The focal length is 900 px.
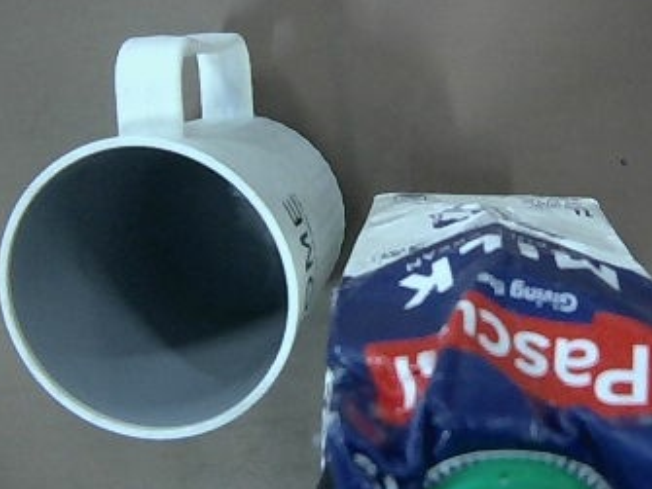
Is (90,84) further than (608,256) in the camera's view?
Yes

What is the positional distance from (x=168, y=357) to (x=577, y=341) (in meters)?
0.18

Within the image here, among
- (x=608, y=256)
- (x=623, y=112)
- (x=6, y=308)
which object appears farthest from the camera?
(x=623, y=112)

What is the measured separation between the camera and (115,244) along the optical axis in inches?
12.12

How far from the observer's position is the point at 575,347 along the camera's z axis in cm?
13.9

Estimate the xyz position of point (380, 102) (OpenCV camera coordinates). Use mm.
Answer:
(19, -50, 317)

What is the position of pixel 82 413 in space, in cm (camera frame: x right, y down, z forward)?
(-6.5, 4.6, 25.9)

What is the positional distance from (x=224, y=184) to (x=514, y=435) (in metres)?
0.22

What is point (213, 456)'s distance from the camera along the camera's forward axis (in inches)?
14.33

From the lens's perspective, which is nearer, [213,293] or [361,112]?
[361,112]

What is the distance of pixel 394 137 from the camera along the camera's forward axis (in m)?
0.32

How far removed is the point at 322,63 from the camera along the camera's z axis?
31.7 cm

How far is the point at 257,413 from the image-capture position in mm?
356

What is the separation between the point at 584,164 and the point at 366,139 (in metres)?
0.08

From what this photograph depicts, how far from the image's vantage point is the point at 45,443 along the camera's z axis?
0.37 m

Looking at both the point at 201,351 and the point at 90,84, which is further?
the point at 90,84

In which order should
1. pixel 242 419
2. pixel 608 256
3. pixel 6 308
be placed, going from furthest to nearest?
pixel 242 419 > pixel 6 308 > pixel 608 256

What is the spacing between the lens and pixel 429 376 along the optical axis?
134mm

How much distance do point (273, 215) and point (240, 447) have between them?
0.498 ft

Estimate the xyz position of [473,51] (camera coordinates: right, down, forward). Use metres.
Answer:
(0.051, -0.067, 0.307)

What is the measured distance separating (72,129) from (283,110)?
7.8 centimetres

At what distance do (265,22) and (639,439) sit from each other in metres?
0.23

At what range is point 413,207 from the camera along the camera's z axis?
0.697ft
